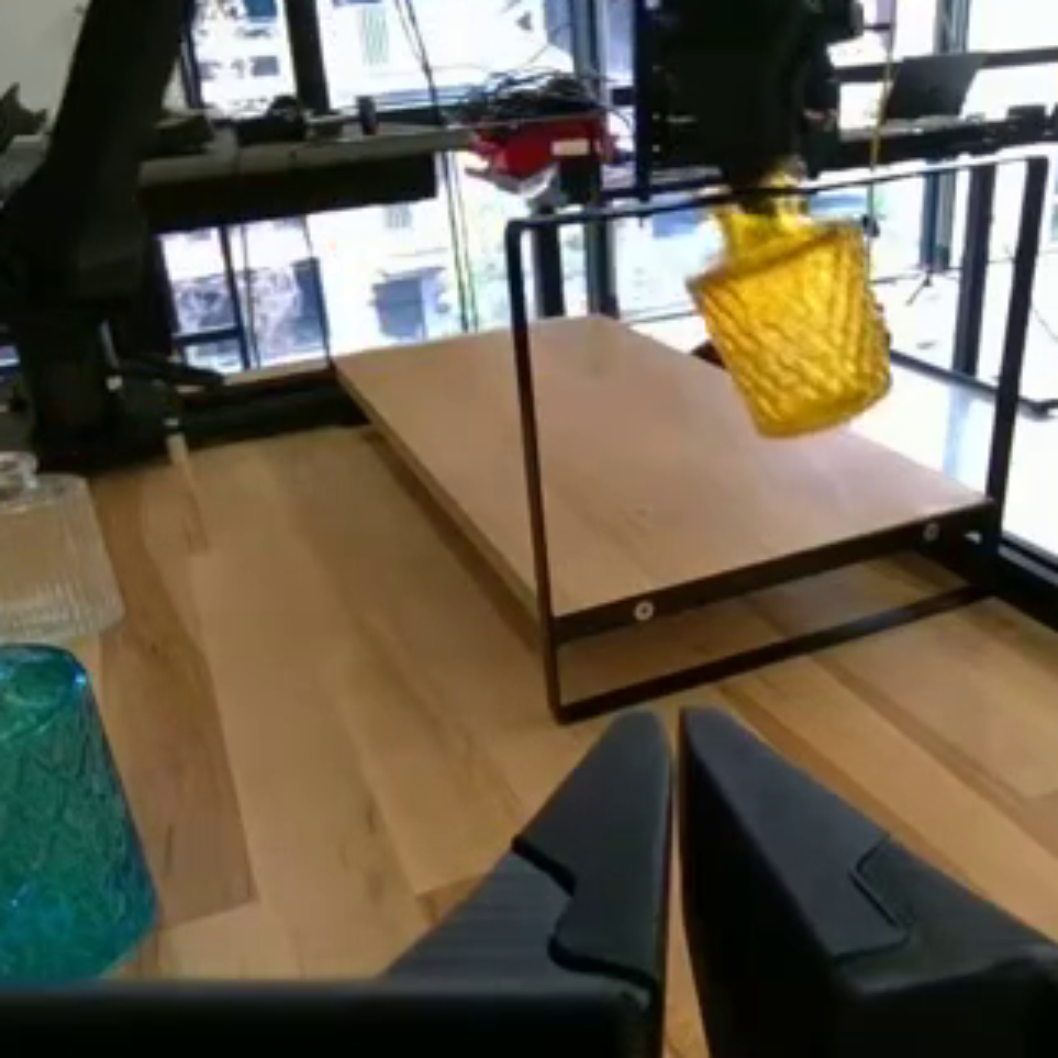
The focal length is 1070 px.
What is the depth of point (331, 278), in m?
2.784
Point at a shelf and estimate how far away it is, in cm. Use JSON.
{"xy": [614, 440], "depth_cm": 53.4}
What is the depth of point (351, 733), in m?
0.402
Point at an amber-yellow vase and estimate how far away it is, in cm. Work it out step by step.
Pixel: (789, 318)
Endpoints: (765, 214), (819, 431)
Span in the image = sqrt((819 - 765)**2 + (431 - 214)**2) = 224 px
Actual span ~ 9.0 cm
Distance from the camera = focal length * actual span / span in the image = 1070 * 9.0 / 224 = 43.0 cm
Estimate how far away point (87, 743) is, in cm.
28.9
